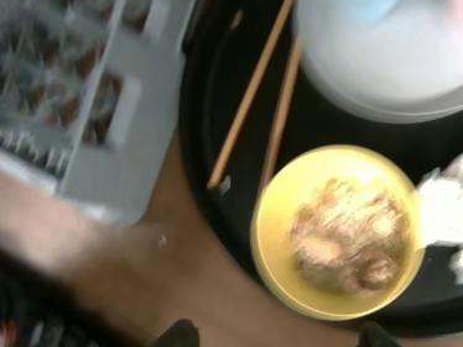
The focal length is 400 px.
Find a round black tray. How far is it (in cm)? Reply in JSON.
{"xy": [441, 308], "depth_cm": 30.3}
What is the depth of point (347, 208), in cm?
30.6
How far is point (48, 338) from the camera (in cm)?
40.3
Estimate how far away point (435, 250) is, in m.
0.308
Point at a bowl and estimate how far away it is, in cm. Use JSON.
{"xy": [336, 162], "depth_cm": 30.7}
